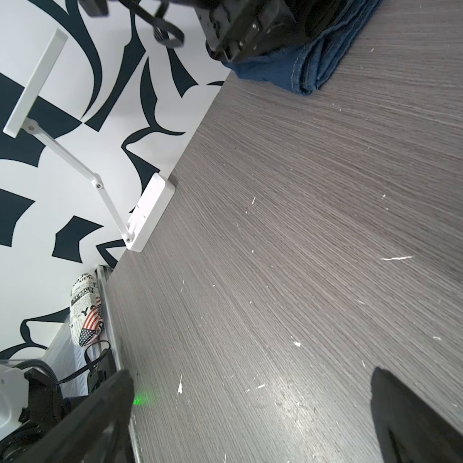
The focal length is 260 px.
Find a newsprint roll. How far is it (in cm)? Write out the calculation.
Location: (85, 310)
Edge pixels: (81, 275), (89, 346)
Size in pixels = √((89 - 81)² + (346 - 275)²) = 71 px
True size ≈ 15.1 cm
Distance from the camera = focal length · true size / size in pixels = 260 · 15.1 / 71 = 55.3 cm
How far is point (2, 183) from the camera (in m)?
0.447
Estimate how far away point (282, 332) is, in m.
0.269
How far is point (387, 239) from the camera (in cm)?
23.0
